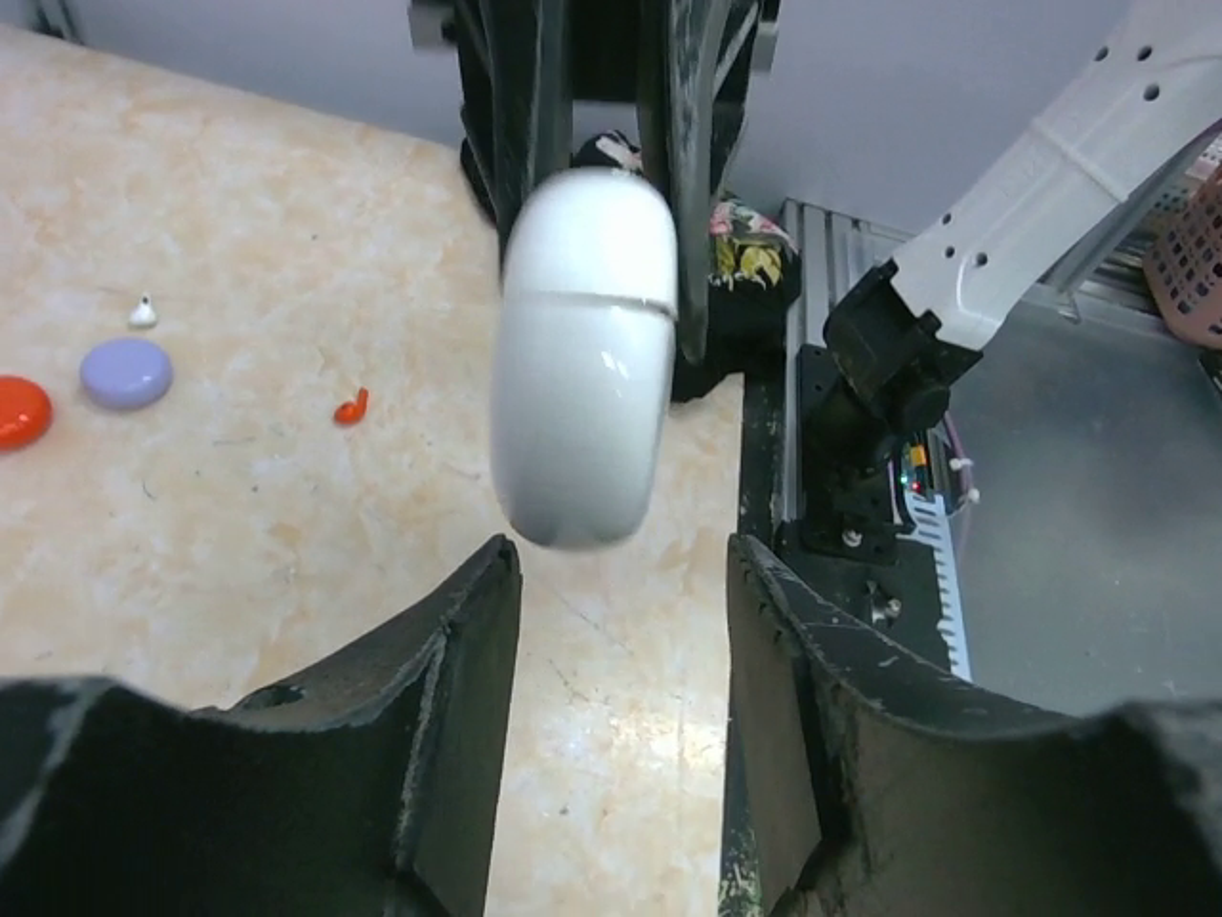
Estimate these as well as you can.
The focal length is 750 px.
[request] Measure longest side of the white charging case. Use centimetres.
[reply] 4.6
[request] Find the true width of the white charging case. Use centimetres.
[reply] 2.0
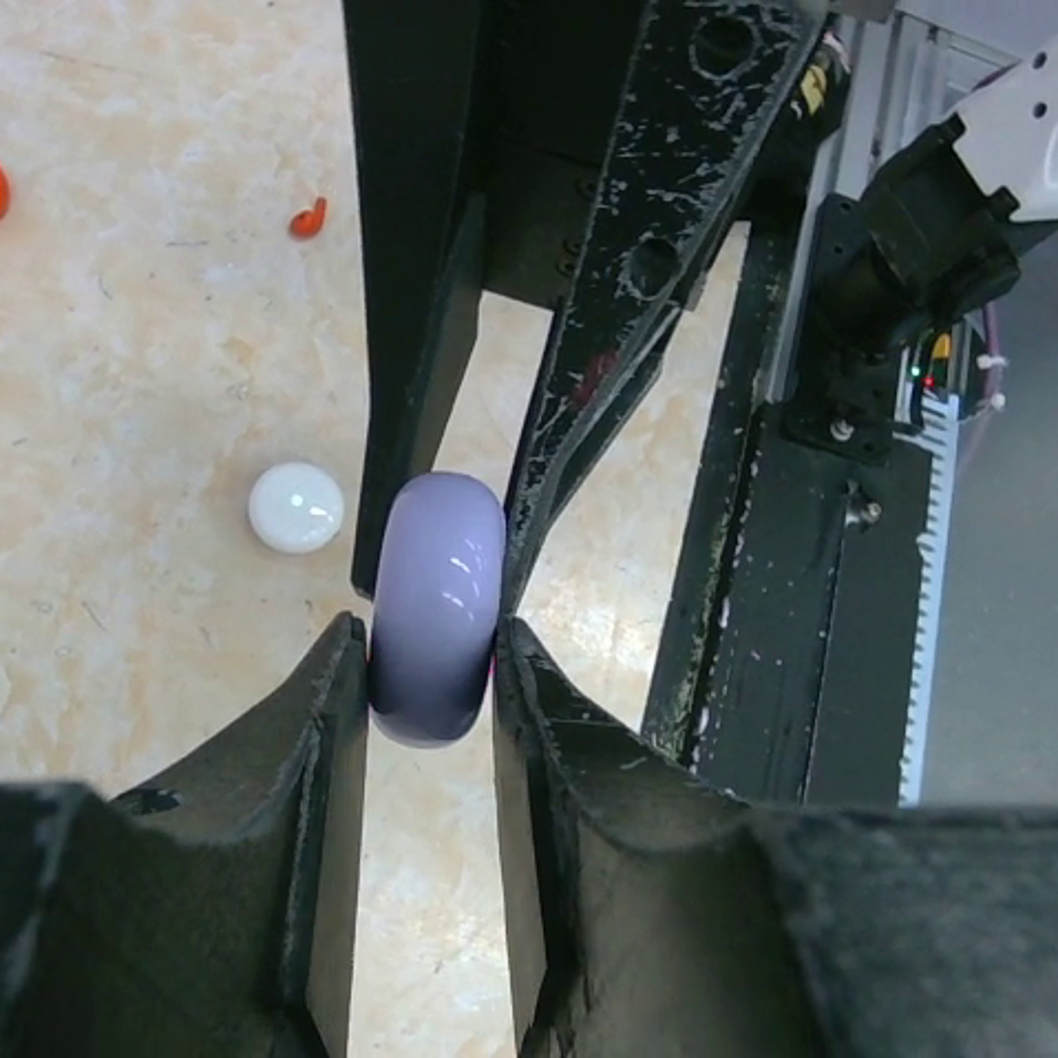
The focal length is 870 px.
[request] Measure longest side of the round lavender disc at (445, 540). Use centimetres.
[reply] 4.5
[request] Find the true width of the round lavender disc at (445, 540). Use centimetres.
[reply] 2.0
